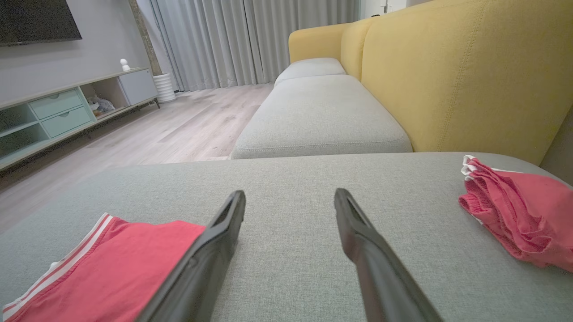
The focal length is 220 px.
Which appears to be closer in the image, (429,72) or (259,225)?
(259,225)

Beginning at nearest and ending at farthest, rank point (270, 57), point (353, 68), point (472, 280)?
point (472, 280) → point (353, 68) → point (270, 57)

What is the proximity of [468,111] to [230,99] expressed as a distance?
2752mm

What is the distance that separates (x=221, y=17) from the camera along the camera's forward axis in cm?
316.0

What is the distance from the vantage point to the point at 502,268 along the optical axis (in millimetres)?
229

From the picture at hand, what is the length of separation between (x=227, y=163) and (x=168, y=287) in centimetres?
48.8

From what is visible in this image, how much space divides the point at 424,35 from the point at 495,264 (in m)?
0.641

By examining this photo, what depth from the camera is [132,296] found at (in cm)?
22.1

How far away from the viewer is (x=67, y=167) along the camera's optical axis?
5.225ft

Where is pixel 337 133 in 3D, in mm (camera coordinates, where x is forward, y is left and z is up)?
(656, -151, 135)

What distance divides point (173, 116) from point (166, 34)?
1.876 metres

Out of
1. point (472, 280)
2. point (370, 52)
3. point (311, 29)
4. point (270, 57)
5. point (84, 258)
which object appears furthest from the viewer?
point (270, 57)

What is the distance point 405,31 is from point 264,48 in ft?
10.144

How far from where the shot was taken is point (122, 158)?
63.10 inches

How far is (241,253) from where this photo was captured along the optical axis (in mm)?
282

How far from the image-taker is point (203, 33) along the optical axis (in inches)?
129.52

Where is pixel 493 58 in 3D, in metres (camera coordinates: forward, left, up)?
(0.438, -0.431, 0.252)

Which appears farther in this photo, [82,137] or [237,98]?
[237,98]

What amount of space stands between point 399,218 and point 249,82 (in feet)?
12.467

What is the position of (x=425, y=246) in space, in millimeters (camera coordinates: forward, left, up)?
(262, -167, -81)

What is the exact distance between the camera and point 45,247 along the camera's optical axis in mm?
340

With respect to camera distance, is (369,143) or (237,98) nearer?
(369,143)

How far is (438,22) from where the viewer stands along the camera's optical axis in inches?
21.38
